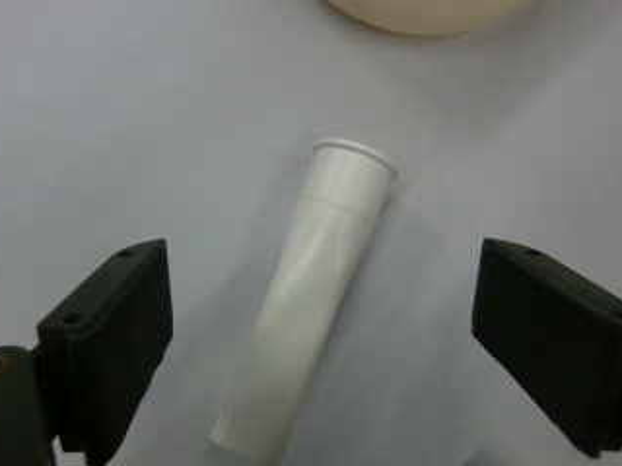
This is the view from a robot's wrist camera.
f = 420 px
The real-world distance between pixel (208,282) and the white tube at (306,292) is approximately 4 cm.
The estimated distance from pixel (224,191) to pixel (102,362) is 8 cm.
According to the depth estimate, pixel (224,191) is 14 cm from the camera.
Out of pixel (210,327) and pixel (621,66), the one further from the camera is pixel (621,66).
